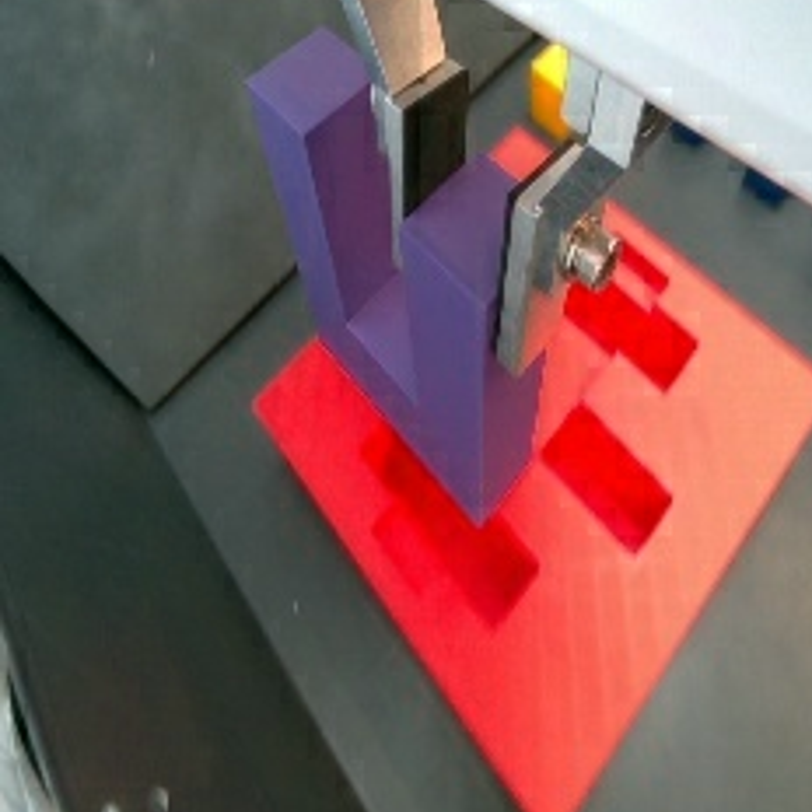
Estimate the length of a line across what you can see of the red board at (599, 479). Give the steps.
True size ≈ 24.1 cm
Endpoints: (393, 619), (790, 350)
Size in pixels = sqrt((790 - 393)^2 + (619 - 350)^2) = 480 px
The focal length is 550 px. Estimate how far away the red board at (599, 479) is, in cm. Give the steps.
Depth = focal length * true size / size in pixels = 550 * 24.1 / 480 = 27.6 cm
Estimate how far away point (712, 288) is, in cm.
32.0
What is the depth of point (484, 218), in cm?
14.5
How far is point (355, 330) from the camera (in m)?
0.22
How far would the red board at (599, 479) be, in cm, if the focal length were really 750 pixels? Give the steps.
Depth = focal length * true size / size in pixels = 750 * 24.1 / 480 = 37.7 cm
